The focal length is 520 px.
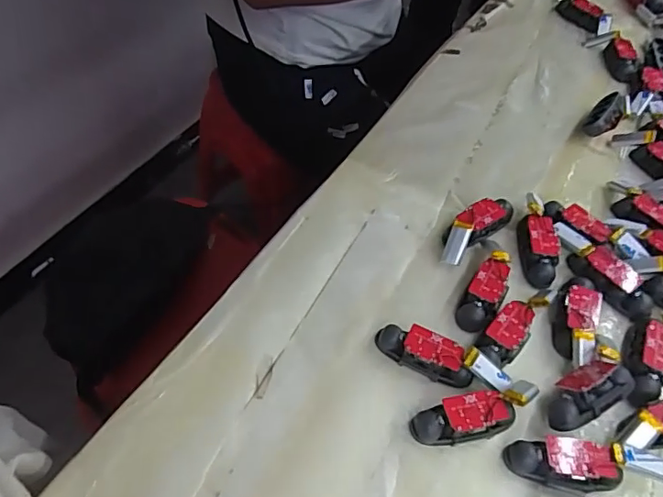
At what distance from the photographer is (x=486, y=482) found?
0.991 feet

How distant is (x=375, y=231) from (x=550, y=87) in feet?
0.921

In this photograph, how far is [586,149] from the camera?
1.612 feet

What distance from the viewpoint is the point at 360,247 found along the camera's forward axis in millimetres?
397

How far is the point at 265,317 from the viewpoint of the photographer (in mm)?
354

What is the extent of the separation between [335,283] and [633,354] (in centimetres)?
20.1

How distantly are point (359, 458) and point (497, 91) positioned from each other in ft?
1.275

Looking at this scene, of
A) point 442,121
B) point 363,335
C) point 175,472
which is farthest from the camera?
point 442,121

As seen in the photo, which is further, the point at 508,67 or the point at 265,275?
the point at 508,67

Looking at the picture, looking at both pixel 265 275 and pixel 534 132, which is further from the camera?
pixel 534 132

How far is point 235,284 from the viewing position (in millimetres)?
371

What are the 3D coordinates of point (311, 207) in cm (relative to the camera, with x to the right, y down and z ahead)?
(-1.7, -3.3, 41.8)

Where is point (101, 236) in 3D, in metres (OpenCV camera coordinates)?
(-0.325, -0.017, 0.718)

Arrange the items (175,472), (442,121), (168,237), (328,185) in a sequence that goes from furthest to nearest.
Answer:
(168,237) → (442,121) → (328,185) → (175,472)

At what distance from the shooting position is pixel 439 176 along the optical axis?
17.62 inches

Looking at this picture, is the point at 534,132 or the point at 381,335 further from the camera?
the point at 534,132

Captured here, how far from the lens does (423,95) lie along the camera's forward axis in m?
0.521

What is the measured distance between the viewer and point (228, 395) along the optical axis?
0.314 meters

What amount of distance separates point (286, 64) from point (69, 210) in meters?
0.687

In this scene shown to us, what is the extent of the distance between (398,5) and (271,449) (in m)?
0.809

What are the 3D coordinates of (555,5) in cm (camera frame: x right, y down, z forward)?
(26.9, -29.2, 64.2)

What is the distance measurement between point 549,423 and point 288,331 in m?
0.170

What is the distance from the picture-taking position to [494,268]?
0.374 metres
